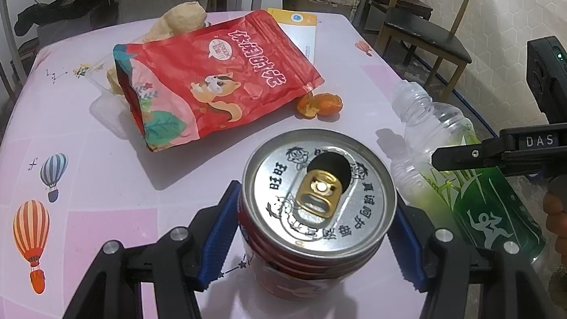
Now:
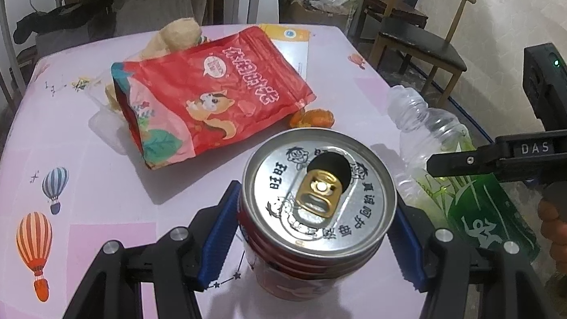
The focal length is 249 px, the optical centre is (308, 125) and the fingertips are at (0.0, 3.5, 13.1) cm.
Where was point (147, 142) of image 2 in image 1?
[149, 123]
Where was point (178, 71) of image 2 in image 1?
[182, 53]
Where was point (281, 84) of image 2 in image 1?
[288, 67]
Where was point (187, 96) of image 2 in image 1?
[192, 78]
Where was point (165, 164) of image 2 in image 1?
[168, 146]
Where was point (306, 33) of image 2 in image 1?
[314, 18]
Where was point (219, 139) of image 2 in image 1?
[224, 122]
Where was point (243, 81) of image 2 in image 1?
[249, 63]
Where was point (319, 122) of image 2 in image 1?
[328, 106]
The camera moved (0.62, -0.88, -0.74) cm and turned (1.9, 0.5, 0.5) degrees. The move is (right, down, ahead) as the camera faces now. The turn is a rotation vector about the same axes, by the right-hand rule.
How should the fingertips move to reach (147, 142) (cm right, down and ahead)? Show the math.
In image 1: (149, 123)
Lens distortion: too large to triangulate
Estimated depth ≈ 17.5 cm
Right of the camera ≈ -13.3 cm
Down from the camera ≈ 1.4 cm
Offset = (right, down, depth) - fingertips = (-13.3, 1.4, 17.5) - (0.0, 3.5, 13.1) = (-13.3, -2.1, 4.4) cm
Between the fingers? no
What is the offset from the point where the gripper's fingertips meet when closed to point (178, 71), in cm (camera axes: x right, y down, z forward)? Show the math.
In image 1: (182, 53)
Lens distortion: too large to triangulate
Estimated depth ≈ 25.1 cm
Right of the camera ≈ -14.7 cm
Down from the camera ≈ -6.1 cm
Offset = (right, down, depth) - fingertips = (-14.7, -6.1, 25.1) - (0.0, 3.5, 13.1) = (-14.7, -9.6, 12.0) cm
Between the fingers? no
